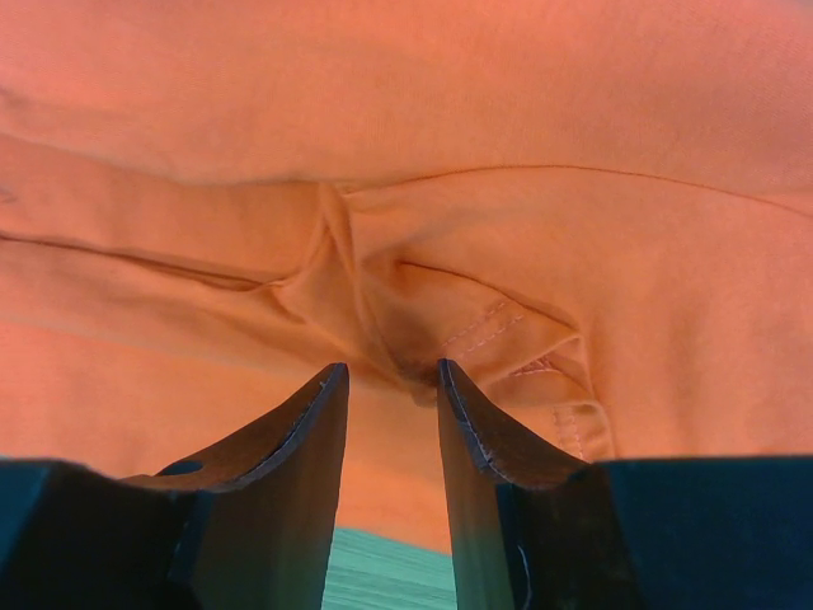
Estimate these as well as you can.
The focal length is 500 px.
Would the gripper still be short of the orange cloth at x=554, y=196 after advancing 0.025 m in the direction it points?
Yes

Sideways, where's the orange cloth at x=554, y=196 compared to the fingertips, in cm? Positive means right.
4.9

